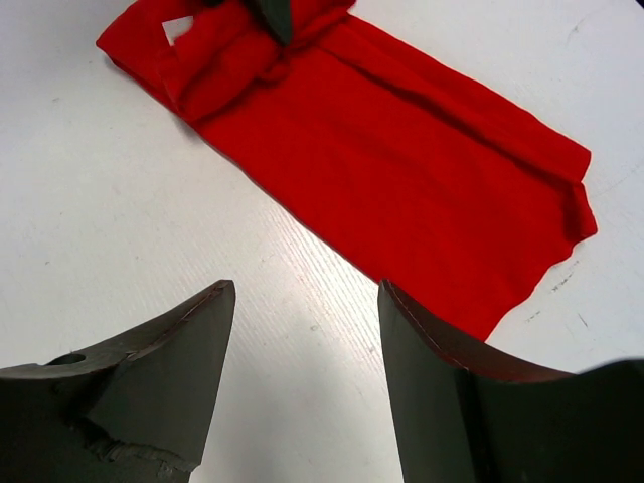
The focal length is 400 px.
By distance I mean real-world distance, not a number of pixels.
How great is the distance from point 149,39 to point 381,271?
0.866 ft

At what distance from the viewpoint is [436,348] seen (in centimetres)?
8.5

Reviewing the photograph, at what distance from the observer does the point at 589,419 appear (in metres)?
0.039

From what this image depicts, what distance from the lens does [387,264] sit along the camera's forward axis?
308 mm

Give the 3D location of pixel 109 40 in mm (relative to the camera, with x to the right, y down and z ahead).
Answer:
(-177, -172, 323)

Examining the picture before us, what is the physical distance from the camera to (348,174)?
1.056 ft

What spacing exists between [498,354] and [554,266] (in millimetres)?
276

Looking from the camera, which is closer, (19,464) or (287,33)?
(19,464)

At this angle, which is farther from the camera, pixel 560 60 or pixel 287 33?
pixel 560 60

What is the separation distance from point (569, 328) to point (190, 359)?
30.6cm

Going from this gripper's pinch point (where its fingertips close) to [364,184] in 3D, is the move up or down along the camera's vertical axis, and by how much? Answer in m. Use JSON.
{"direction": "up", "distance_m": 0.068}

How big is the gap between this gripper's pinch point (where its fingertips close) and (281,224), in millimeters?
176

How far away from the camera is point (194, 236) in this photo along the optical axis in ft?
1.042

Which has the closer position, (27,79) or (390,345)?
(390,345)

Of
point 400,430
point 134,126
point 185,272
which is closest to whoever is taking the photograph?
point 400,430

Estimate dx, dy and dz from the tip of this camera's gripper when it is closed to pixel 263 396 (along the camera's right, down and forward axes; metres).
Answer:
(-0.038, 0.095, 0.144)

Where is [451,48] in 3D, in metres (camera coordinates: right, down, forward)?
(0.116, -0.179, 0.352)

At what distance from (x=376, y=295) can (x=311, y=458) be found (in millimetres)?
129

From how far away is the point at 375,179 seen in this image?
32.1 centimetres

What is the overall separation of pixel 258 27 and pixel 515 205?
246 millimetres

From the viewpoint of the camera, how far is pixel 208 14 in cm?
30.2

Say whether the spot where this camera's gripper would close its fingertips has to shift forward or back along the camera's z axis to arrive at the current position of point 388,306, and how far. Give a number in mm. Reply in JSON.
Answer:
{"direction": "back", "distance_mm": 19}

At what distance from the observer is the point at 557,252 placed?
0.304 metres

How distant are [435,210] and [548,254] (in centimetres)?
9.3

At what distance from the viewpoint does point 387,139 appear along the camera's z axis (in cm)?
32.6

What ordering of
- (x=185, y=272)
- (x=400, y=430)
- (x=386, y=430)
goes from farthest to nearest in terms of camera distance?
(x=185, y=272) → (x=386, y=430) → (x=400, y=430)

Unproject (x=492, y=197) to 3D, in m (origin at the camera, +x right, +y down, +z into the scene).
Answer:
(0.135, -0.039, 0.311)
